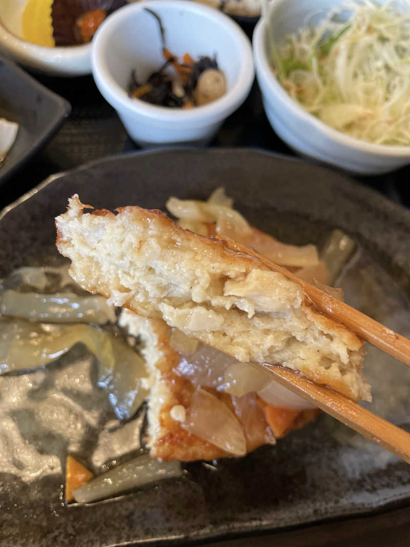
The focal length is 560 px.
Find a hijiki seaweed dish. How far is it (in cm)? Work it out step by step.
Position in the image: (180, 80)
Opposite edges: (130, 78), (226, 83)
Size in pixels = √((226 - 130)² + (83 - 78)²) = 96 px
True size ≈ 3.9 cm
Depth = focal length × true size / size in pixels = 560 × 3.9 / 96 = 22.8 cm
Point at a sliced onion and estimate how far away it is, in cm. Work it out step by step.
Position in the image: (127, 478)
Opposite edges: (73, 494), (179, 463)
Size in pixels = √((179 - 73)² + (494 - 463)²) = 110 px
True size ≈ 3.5 cm
Depth = focal length × true size / size in pixels = 560 × 3.5 / 110 = 17.8 cm
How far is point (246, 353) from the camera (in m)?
0.140
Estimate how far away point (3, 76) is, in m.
0.215
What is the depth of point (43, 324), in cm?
19.5
